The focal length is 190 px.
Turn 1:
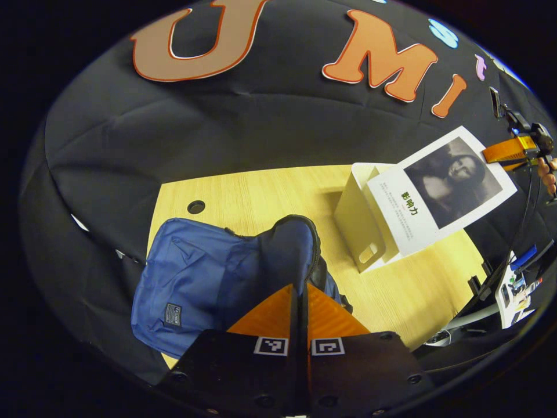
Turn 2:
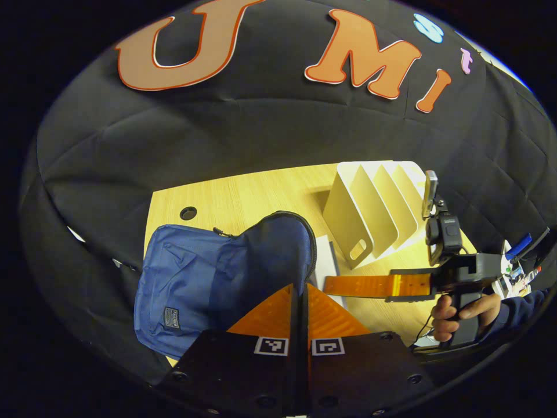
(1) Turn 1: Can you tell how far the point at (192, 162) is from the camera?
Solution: around 52.9 centimeters
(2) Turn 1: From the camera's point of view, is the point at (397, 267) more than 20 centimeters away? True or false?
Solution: true
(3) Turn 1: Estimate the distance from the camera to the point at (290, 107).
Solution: around 41.8 centimeters
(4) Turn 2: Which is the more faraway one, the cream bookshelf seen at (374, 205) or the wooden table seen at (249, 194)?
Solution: the wooden table
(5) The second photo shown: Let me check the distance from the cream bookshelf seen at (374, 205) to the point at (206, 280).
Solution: around 43.0 centimeters
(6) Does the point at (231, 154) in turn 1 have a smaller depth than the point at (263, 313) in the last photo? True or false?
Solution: false
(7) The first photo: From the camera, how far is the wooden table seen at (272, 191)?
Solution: around 59.7 centimeters
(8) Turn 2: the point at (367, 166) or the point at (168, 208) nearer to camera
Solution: the point at (367, 166)
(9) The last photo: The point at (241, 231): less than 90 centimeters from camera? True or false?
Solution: true
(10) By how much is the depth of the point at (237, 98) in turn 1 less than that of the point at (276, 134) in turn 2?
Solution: 15.5 centimeters
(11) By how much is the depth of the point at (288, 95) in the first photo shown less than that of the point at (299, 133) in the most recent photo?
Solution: 15.7 centimeters
